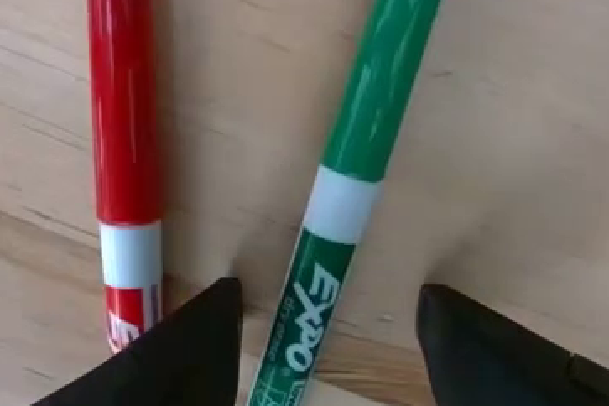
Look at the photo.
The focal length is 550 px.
With respect to the fingers, the red marker at pixel (124,93) is located on the left.
The end effector points straight at the green marker at pixel (339,195) after shifting 3 millimeters to the left and 28 millimeters up.
